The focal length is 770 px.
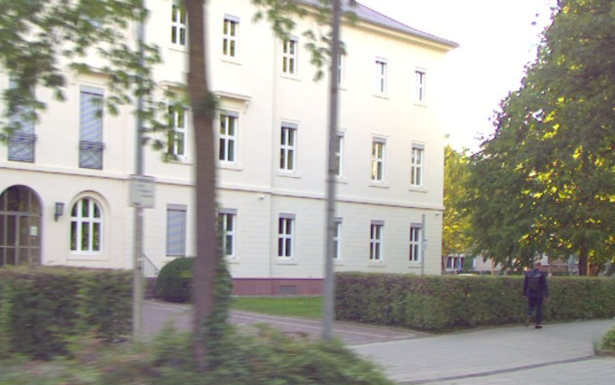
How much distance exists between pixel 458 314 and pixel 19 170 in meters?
16.2

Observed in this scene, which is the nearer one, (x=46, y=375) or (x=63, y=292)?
(x=46, y=375)

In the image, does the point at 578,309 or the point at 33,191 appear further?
the point at 33,191

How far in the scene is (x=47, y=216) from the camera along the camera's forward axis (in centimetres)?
2731

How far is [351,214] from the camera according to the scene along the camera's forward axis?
38.6 m

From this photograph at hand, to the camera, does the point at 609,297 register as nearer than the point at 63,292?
No

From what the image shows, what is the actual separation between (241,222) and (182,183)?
11.1 feet

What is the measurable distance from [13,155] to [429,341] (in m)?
17.1

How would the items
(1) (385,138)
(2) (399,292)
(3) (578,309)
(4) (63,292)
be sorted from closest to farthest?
(4) (63,292) → (2) (399,292) → (3) (578,309) → (1) (385,138)

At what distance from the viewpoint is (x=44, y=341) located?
11.1m

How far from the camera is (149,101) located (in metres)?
9.27

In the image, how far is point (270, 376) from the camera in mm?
6862

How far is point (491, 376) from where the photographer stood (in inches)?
457

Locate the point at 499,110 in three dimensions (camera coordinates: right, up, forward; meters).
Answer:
(7.65, 3.09, 32.76)

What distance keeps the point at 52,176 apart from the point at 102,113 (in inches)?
744

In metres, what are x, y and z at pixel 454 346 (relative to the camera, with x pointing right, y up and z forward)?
(2.90, -2.95, 15.54)

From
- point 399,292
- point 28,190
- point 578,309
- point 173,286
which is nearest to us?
point 399,292

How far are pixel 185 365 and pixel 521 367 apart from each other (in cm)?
782

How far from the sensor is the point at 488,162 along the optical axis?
3289 centimetres

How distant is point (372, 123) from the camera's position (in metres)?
39.8

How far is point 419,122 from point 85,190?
19995 millimetres

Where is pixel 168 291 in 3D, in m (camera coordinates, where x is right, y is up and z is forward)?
(-4.66, -3.17, 25.34)

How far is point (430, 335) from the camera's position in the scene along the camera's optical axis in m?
17.7
